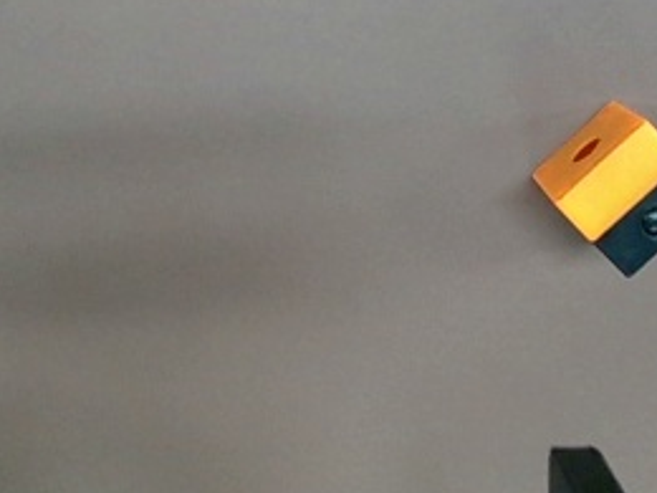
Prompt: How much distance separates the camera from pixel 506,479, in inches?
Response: 27.9 in.

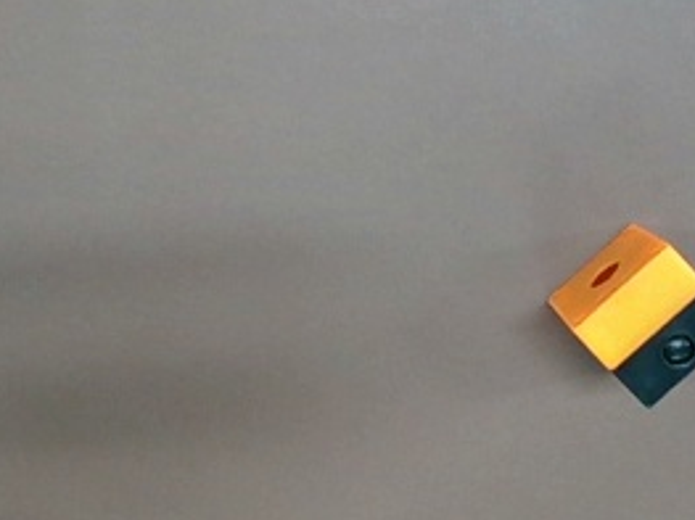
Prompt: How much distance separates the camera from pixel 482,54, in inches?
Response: 24.2 in.

